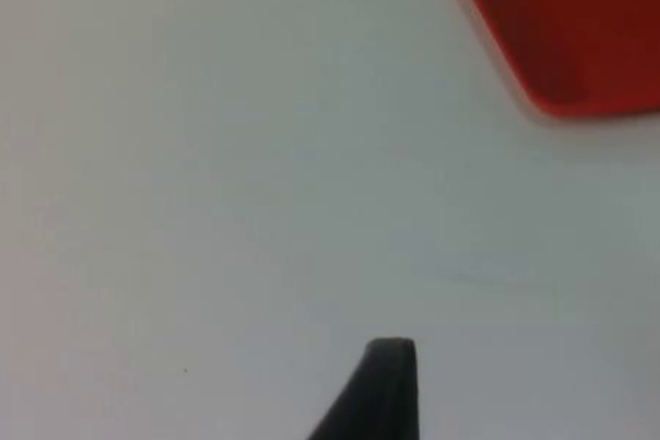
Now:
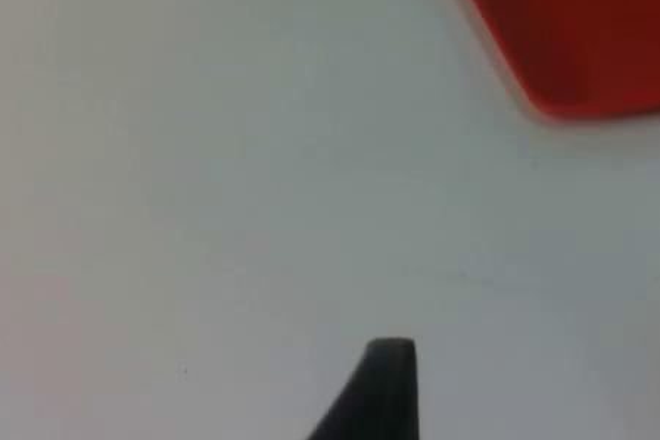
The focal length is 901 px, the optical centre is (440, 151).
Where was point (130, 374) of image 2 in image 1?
[131, 374]
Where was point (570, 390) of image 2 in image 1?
[572, 390]
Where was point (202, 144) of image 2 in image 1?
[202, 144]
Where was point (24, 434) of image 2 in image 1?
[24, 435]
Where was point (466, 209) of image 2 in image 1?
[467, 209]
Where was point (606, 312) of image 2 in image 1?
[607, 312]
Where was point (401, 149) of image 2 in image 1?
[402, 148]
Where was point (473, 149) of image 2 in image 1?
[474, 148]
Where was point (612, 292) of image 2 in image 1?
[613, 291]
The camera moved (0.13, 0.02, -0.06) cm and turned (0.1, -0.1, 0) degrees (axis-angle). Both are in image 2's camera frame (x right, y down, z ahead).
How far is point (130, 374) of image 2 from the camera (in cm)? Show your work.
In image 1: (131, 374)
Lens distortion: small
Without the rotation = (131, 374) rotated by (-0.1, 0.1, 0) degrees = (133, 376)
Shift in x = 133 - 130 = 3 px, too small to triangulate
Depth by eye ≈ 42.5 cm
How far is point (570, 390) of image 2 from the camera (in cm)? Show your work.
In image 1: (572, 390)
Lens distortion: small
Without the rotation = (572, 390) rotated by (-0.1, 0.1, 0) degrees = (574, 392)
Shift in x = 574 - 570 = 4 px, too small to triangulate
Depth by eye ≈ 41.5 cm
